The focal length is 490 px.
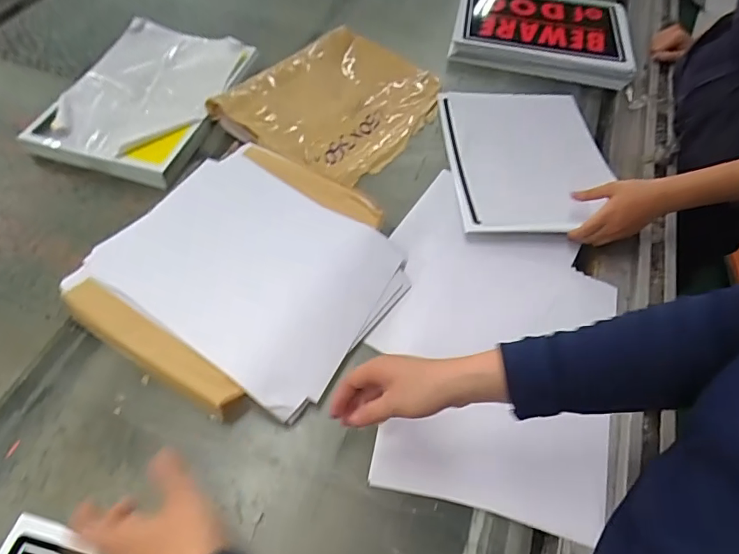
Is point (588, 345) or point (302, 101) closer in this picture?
point (588, 345)

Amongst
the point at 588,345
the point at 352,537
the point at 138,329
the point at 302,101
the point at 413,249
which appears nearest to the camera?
the point at 588,345

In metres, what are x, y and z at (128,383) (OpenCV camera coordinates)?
(-0.287, 0.128, 0.583)

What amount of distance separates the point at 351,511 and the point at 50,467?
1.075 ft

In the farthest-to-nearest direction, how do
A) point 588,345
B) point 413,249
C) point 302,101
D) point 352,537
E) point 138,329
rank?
point 302,101, point 413,249, point 138,329, point 352,537, point 588,345

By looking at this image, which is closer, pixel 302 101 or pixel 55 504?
pixel 55 504

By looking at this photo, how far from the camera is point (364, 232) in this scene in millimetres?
700

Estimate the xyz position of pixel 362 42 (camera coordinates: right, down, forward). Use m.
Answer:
(-0.014, -0.450, 0.939)

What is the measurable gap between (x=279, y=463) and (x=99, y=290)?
31.0 cm

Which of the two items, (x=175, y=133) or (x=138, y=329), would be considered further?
(x=175, y=133)

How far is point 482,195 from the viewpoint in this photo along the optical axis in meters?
1.24

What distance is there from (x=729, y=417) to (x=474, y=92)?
0.81 metres

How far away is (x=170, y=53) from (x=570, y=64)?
0.80 meters

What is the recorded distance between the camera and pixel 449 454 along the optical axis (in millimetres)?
552

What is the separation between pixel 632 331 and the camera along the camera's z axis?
43.3cm

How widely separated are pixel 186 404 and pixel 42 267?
0.29m

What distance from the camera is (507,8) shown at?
1103 millimetres

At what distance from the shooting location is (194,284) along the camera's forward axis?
652 millimetres

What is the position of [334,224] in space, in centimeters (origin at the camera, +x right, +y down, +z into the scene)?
(-5.1, -7.5, 70.1)

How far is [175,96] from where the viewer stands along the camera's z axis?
0.85m

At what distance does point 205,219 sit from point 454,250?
0.37 meters

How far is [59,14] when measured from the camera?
100.4cm

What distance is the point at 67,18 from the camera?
3.286ft
